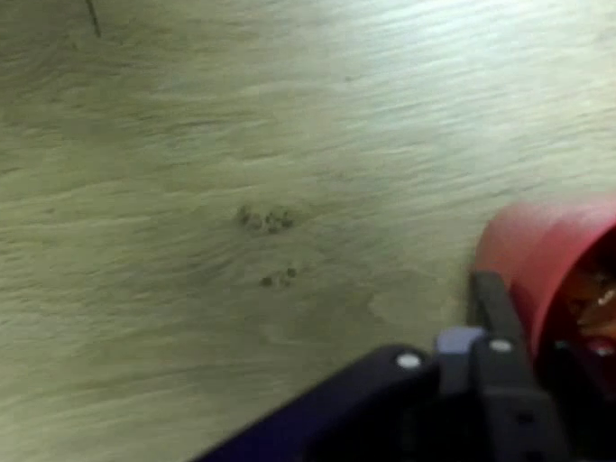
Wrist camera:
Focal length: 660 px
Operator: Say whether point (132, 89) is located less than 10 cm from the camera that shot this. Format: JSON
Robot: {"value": false}
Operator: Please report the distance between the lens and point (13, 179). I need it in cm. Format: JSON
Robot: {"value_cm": 31}
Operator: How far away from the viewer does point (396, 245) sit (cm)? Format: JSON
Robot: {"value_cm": 29}
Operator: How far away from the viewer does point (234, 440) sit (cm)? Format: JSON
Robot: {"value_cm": 10}
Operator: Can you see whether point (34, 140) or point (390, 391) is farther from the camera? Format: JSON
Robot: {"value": "point (34, 140)"}
